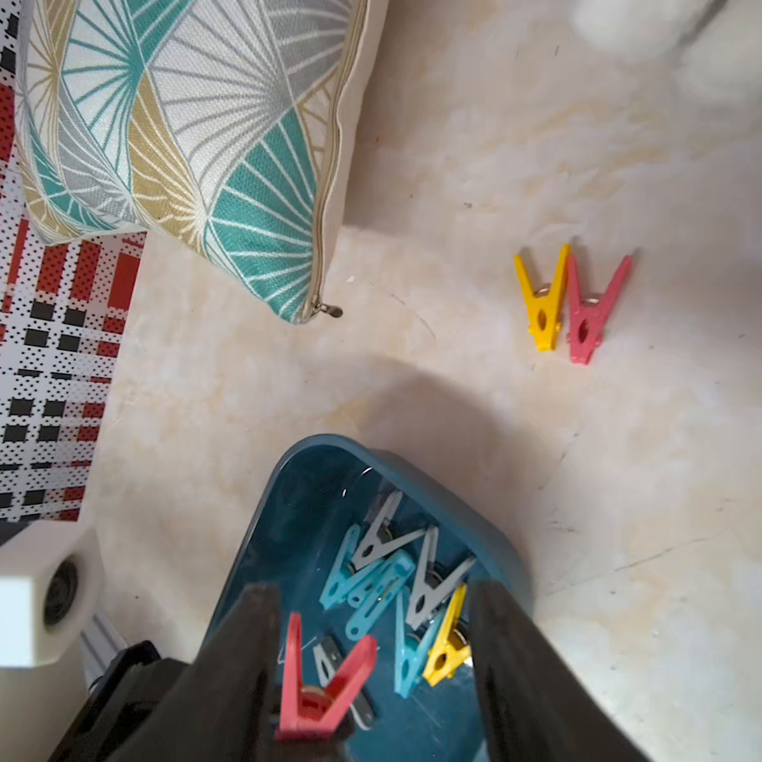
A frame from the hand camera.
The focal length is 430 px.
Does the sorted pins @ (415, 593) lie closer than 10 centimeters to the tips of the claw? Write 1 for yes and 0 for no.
0
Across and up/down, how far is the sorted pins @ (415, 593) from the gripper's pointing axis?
right 2.3 centimeters and down 13.4 centimeters
